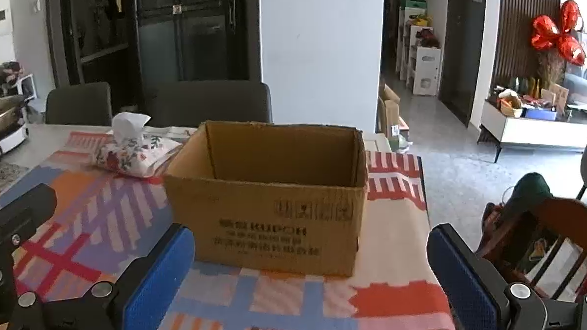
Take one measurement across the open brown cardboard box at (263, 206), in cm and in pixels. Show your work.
Physical size ≈ 20.3 cm
Edges: (259, 270), (269, 123)
Size in the image = √((269 - 259)² + (270 - 123)²) = 147 px
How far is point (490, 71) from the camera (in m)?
2.147
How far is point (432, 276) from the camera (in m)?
0.355
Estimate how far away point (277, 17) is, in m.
1.369
